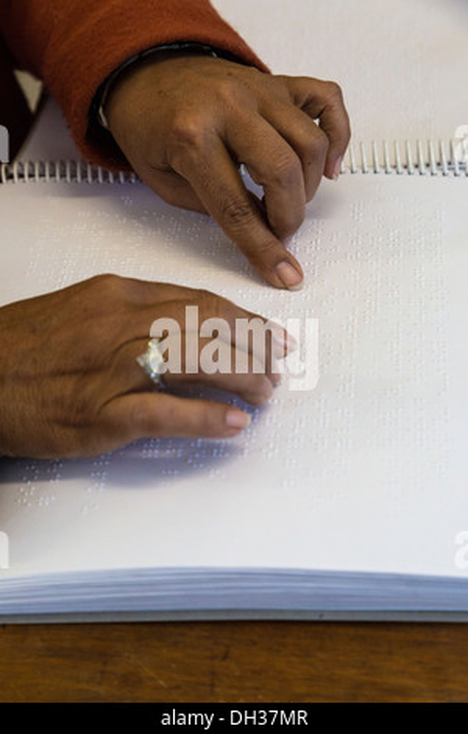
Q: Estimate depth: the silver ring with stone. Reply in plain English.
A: Measured from the camera, the silver ring with stone is 50.8 centimeters away.
